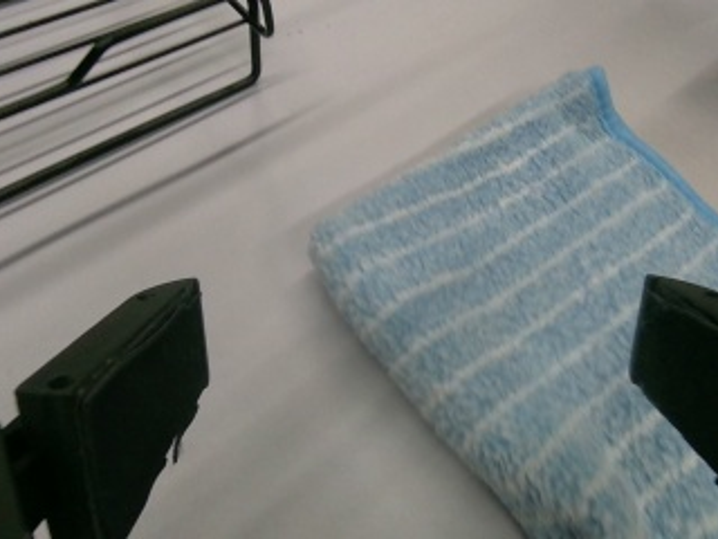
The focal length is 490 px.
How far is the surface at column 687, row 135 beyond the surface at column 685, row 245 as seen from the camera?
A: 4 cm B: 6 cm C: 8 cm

B

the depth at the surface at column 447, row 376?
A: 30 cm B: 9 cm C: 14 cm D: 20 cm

C

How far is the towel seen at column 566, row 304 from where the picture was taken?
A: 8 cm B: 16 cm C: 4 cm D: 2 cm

B

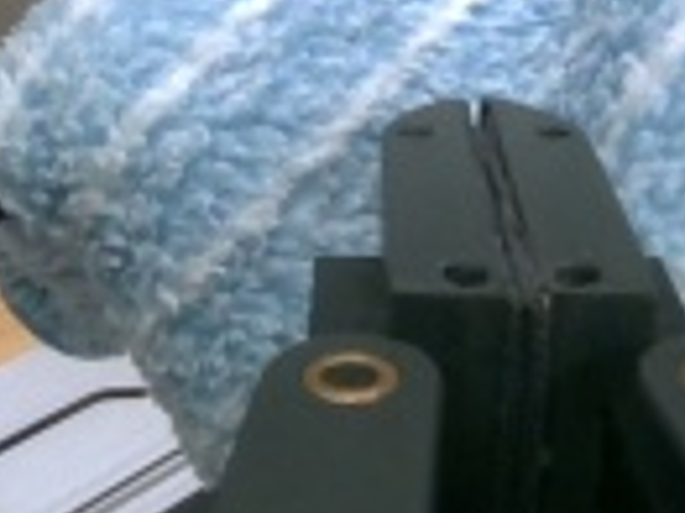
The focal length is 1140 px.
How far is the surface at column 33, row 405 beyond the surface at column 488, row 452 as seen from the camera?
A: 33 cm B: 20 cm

A

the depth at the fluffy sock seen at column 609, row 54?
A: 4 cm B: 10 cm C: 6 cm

B

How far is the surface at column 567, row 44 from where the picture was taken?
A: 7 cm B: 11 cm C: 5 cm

B

